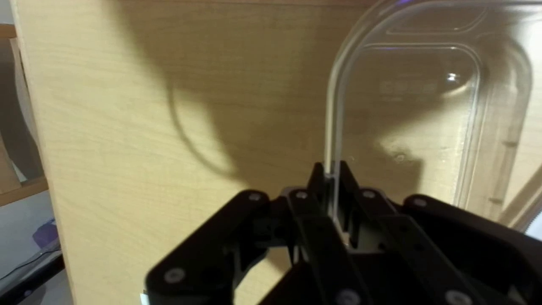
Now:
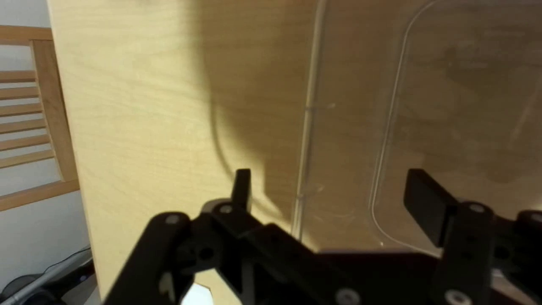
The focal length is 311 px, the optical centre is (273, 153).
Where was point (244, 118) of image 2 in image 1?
[247, 165]
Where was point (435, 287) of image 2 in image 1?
on the gripper
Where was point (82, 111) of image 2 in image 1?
[62, 143]
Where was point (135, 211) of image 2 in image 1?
[125, 240]
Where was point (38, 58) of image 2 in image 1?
out of view
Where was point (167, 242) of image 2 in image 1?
on the gripper
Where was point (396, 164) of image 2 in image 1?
hidden
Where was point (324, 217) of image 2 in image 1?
hidden
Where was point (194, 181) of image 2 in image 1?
[193, 214]
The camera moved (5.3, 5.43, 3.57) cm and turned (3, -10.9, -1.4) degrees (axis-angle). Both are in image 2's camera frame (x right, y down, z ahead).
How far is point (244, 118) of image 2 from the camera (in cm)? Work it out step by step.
In image 1: (247, 165)
Lens distortion: small
Without the rotation = (247, 165) rotated by (-3, 10.9, 1.4) degrees = (306, 182)
Disparity in y = 182 - 118 = 64 px
Pixels from centre = 182 - 153 = 29 px
Depth = (focal length × move down - pixels from centre × move ahead) / disparity = (311 × 5.43 - 29 × 3.57) / 64 = (1688.73 - 103.53) / 64 = 1585.2 / 64 = 24.8 cm
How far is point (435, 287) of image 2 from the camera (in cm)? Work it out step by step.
In image 1: it moves with the camera, so can't triangulate
Depth ≈ 7.2 cm
